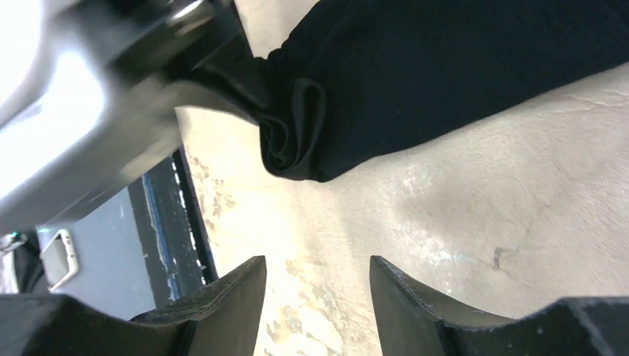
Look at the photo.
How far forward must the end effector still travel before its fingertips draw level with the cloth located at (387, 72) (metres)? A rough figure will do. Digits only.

0.08

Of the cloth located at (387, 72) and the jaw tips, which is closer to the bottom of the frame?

the jaw tips

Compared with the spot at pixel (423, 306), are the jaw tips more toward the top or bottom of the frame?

top

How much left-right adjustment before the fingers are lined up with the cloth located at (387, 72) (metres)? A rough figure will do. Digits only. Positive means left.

-0.04

